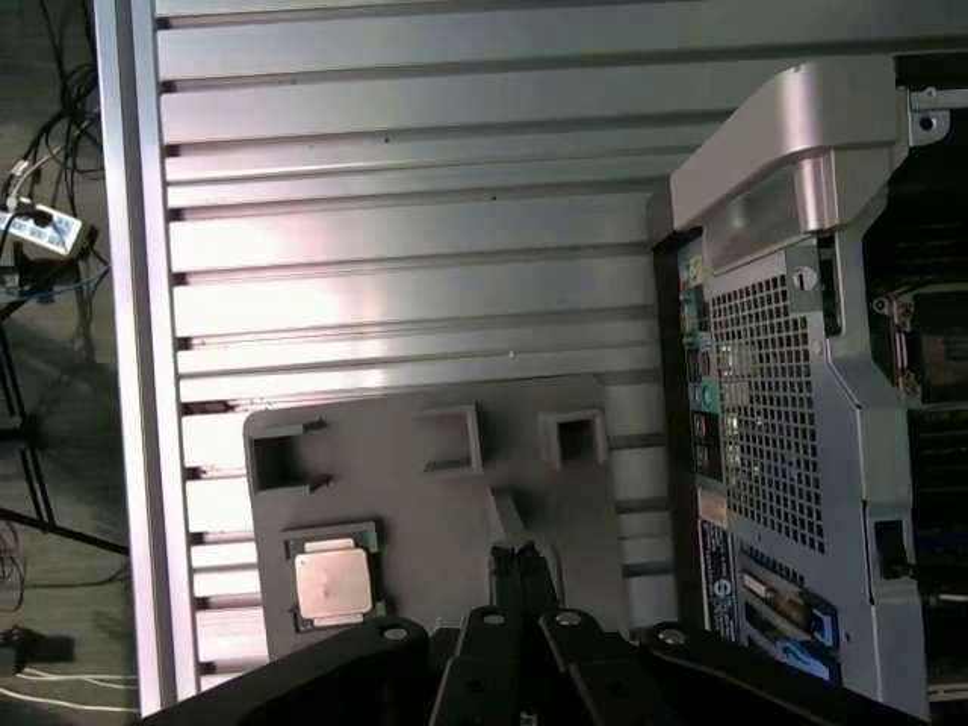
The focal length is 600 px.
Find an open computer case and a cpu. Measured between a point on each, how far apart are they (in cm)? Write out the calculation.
Open computer case: at (773, 378), depth ≈ 25.4 cm
Cpu: at (333, 583), depth ≈ 34.3 cm
Offset in the image plane ≈ 24.1 cm
Depth offset = 34.3 − 25.4 = 8.9 cm
Straight-line distance = √(offset in the image plane² + depth offset²) = √(24.1² + 8.9²) = 25.7 cm
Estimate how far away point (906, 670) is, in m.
0.200
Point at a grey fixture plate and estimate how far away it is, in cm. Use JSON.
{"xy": [439, 499], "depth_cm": 36.0}
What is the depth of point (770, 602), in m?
0.303
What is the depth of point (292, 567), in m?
0.354
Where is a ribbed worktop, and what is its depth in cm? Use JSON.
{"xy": [378, 197], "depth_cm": 36.9}
